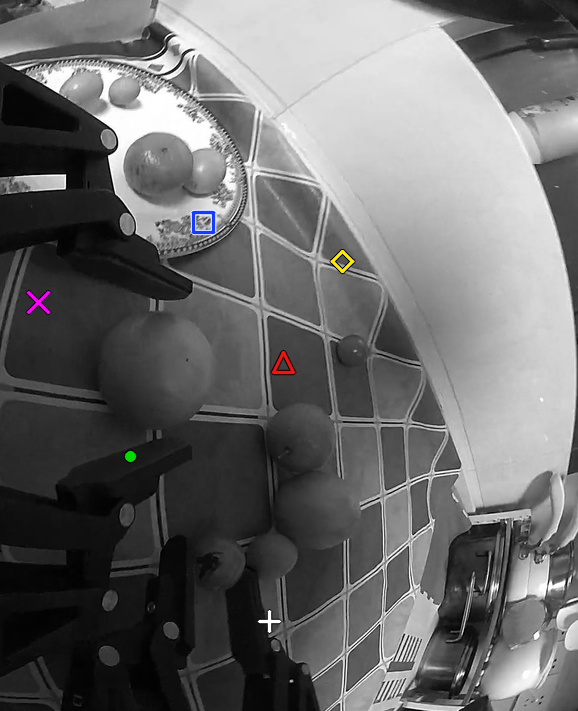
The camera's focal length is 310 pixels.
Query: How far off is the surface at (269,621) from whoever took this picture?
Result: About 13.9 cm
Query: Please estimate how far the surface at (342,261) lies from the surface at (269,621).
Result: About 29.9 cm
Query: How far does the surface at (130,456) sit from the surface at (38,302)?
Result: About 8.2 cm
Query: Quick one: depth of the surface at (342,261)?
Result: About 28.2 cm
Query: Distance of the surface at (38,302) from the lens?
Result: About 10.0 cm
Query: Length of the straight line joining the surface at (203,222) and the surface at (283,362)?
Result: About 10.8 cm
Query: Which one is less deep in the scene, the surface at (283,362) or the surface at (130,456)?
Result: The surface at (130,456)
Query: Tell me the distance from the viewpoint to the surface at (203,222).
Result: About 17.4 cm
